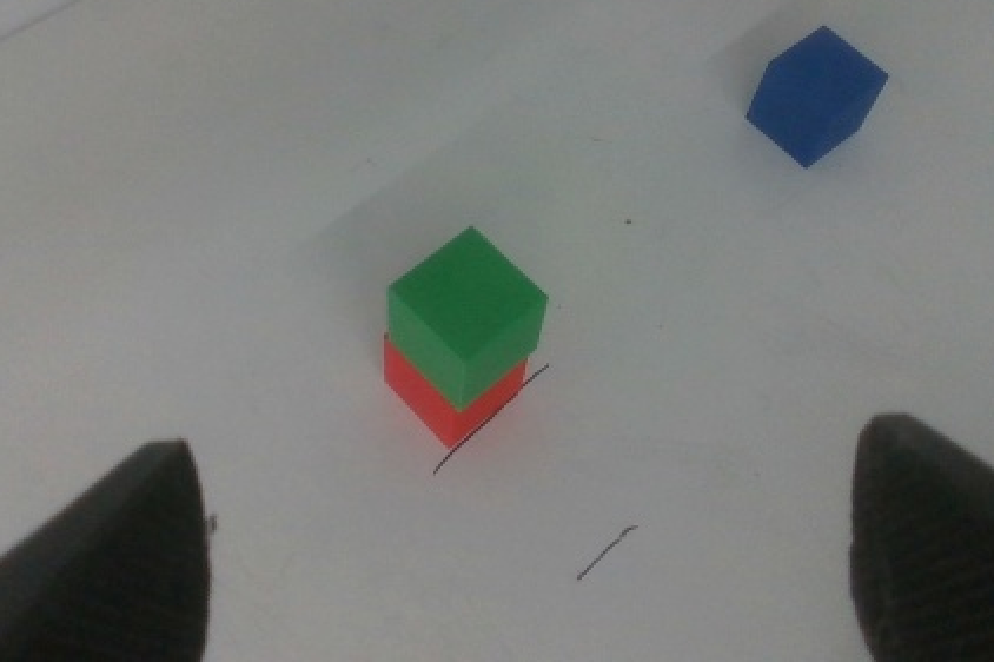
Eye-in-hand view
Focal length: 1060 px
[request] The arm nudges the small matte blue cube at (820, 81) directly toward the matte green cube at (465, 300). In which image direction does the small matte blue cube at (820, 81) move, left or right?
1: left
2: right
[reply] 1: left
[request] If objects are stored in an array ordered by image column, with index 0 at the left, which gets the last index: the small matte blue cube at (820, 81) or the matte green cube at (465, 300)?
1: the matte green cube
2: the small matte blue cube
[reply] 2: the small matte blue cube
